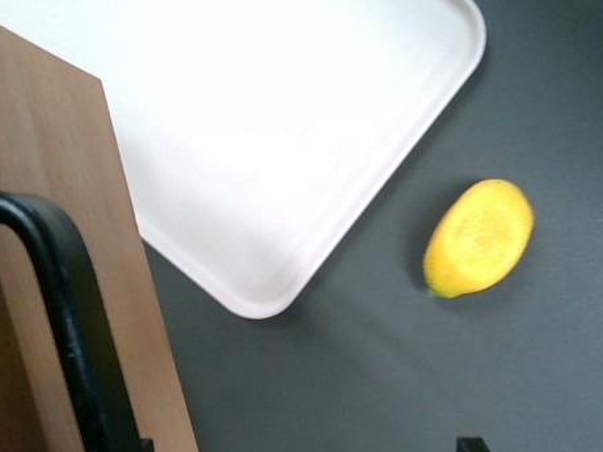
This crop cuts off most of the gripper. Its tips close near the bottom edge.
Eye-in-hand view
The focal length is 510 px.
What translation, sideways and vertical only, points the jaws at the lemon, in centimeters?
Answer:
10.0 cm to the right, then 5.6 cm up
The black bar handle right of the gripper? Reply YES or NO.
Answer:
NO
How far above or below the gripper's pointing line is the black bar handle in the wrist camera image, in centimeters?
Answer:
4.2 cm up
